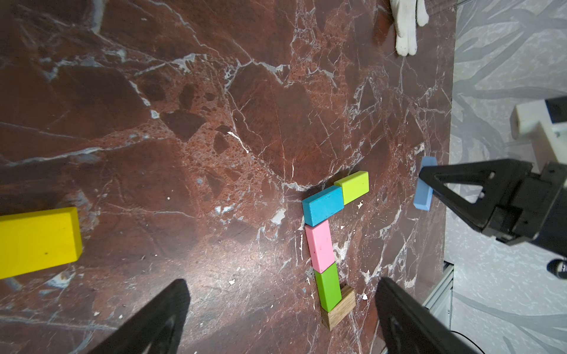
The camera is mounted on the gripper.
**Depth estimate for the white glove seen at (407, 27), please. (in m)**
Approximately 0.340m.

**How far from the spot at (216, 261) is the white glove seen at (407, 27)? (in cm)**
Close to 44.6cm.

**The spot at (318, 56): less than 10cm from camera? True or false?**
False

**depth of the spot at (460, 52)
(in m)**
0.554m or so.

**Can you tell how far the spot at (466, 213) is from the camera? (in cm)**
20.6cm or so.

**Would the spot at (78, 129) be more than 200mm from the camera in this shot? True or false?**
False

